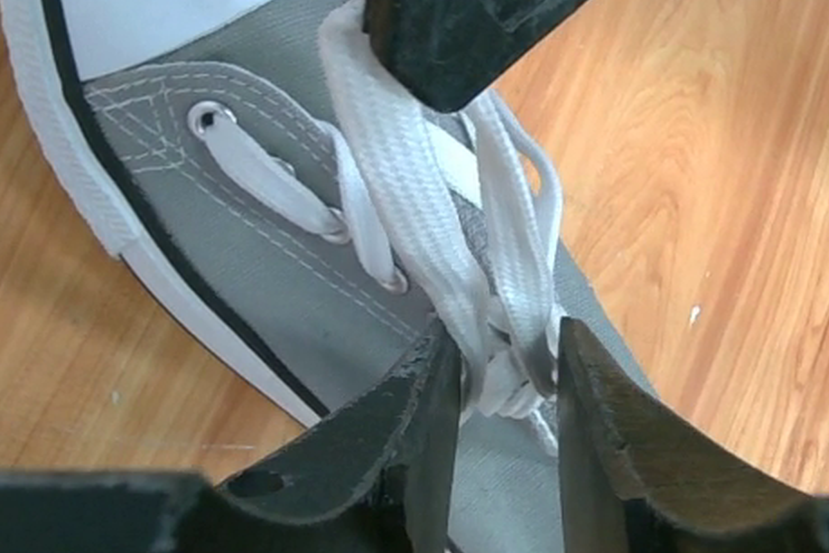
To centre the sneaker in the next shot, should the wrist yaw left or right? left
If a plan requires the sneaker to be left of the gripper in the camera view, is that requirement met? yes
